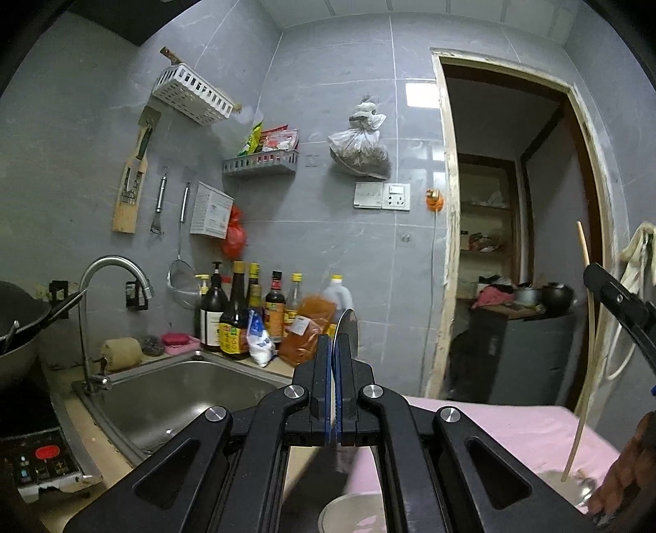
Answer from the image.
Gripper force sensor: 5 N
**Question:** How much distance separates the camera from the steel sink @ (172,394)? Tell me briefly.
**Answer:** Estimated at 47.8 centimetres.

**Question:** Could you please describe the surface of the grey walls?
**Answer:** They are covered in large tiles with pale, marble-like streaks and visible joint lines.

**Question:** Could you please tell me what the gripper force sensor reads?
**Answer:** 5 N

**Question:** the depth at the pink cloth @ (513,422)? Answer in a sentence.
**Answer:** Its depth is about 32.1 centimetres.

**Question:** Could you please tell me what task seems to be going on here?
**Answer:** A gripper is being held out in a kitchen, but the exact task isn't clear from this view.

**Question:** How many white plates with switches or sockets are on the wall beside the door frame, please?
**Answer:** Two

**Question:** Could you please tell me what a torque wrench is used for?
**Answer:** It is used to tighten nuts and bolts to a specific torque.

